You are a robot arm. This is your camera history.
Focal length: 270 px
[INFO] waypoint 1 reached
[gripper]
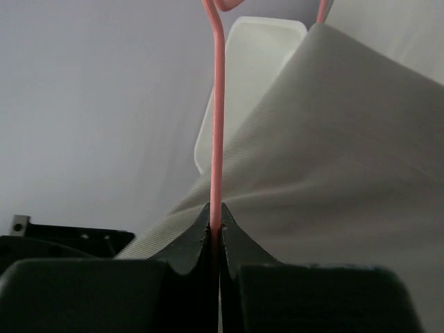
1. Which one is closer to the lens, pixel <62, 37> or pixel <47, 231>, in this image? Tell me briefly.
Going with pixel <47, 231>.
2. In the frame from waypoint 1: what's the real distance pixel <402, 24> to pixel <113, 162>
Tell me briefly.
Looks like 0.630 m.
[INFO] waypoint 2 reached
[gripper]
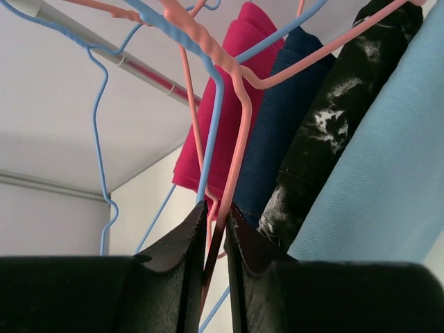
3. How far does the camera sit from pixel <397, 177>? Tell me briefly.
It's 0.185 m away.
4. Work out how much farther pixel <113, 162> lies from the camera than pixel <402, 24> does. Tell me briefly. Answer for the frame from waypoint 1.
0.229 m more distance.
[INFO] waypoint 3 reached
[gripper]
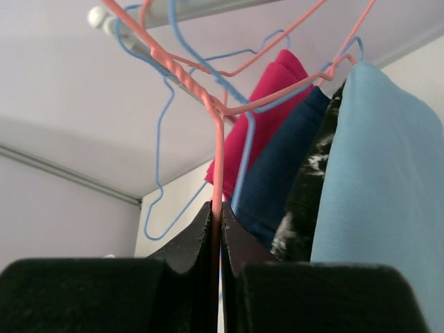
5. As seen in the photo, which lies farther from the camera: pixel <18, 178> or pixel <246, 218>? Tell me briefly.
The more distant is pixel <18, 178>.
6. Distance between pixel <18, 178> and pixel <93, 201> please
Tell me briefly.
About 0.247 m apart.
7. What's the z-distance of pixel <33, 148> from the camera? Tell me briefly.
0.847 m or so.
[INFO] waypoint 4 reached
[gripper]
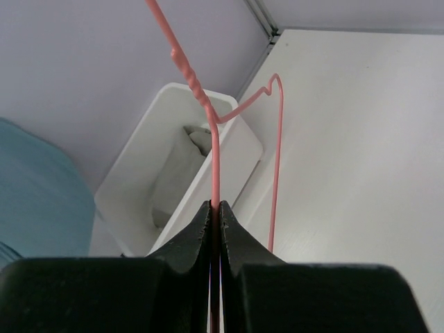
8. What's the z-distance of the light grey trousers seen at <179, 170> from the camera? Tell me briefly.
The light grey trousers seen at <179, 170> sits about 0.641 m away.
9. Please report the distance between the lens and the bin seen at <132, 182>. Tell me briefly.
It's roughly 0.672 m from the lens.
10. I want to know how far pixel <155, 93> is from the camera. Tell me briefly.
Roughly 0.653 m.
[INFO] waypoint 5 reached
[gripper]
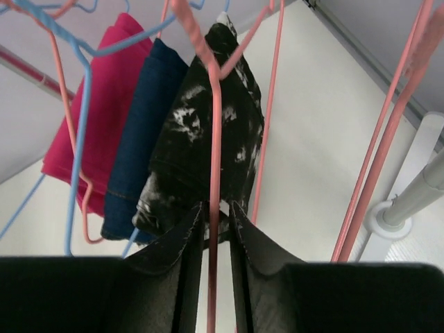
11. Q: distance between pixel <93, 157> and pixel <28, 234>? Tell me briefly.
That's roughly 0.455 m.
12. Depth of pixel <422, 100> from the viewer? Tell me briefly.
Its depth is about 0.453 m.
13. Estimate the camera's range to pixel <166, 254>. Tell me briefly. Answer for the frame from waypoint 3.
The camera is 0.079 m from pixel <166, 254>.
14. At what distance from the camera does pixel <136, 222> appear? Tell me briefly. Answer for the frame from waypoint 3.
Roughly 1.108 m from the viewpoint.
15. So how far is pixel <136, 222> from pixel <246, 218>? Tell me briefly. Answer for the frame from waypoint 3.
Roughly 0.850 m in a straight line.
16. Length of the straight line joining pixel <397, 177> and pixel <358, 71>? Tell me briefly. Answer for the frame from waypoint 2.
Looks like 0.085 m.
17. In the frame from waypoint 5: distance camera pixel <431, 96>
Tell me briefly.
Its depth is about 0.439 m.
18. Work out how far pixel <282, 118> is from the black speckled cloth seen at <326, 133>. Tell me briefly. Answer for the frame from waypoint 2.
It's about 0.057 m.
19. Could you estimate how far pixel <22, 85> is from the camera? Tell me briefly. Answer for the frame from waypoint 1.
Approximately 0.511 m.
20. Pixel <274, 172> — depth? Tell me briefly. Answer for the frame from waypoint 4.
I'd say 0.568 m.
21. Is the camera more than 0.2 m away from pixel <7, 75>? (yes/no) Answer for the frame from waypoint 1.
yes
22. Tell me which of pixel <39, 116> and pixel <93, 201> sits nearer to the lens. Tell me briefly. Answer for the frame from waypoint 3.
Pixel <39, 116> is closest.
